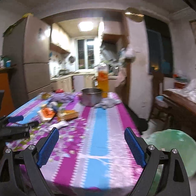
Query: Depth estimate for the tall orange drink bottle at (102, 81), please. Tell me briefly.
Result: 0.688 m from the camera.
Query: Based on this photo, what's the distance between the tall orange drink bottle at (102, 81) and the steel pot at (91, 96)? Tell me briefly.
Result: roughly 0.195 m
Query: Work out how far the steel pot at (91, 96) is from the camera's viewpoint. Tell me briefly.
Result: Approximately 0.550 m.
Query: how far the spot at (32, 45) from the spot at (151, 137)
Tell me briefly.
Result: ~1.404 m
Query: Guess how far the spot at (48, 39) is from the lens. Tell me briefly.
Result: Estimated at 1.132 m.
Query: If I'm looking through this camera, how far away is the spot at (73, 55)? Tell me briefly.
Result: That's 3.375 m.
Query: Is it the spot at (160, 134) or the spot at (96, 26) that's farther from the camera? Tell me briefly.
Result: The spot at (96, 26) is the more distant one.
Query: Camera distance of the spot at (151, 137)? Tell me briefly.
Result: Somewhere near 0.309 m.
